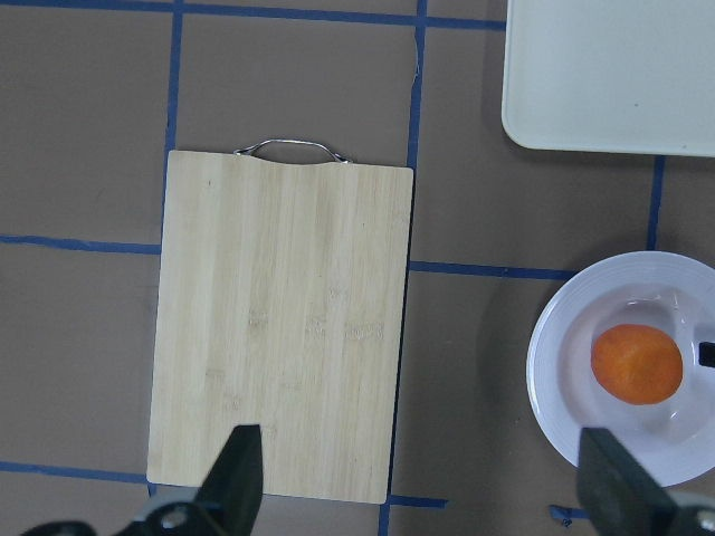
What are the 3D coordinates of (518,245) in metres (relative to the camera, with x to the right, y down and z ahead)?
(0.158, -0.025, 0.516)

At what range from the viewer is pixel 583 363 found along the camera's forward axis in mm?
509

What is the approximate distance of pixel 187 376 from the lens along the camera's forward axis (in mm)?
525

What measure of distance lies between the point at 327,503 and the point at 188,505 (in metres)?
0.463

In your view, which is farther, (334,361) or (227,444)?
(334,361)

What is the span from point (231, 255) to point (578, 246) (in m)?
0.345

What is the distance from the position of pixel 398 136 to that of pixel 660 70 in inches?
10.27

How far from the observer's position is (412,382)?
52.6 cm

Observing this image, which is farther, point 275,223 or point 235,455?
point 275,223

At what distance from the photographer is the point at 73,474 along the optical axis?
0.544 meters

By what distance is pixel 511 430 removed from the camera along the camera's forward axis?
52.5cm

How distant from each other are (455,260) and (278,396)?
0.224 m

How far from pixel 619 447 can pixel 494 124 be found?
0.428 metres

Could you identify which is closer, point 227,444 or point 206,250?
point 227,444

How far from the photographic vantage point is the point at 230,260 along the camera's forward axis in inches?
20.39

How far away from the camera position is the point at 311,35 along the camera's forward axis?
0.514 m

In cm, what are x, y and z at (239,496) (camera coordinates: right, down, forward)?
(-2.9, 5.5, 12.6)

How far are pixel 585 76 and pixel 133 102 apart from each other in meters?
0.450

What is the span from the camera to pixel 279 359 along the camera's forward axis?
0.519 meters

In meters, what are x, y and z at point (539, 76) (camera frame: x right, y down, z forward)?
(0.174, -0.189, 0.505)

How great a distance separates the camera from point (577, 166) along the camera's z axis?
510mm
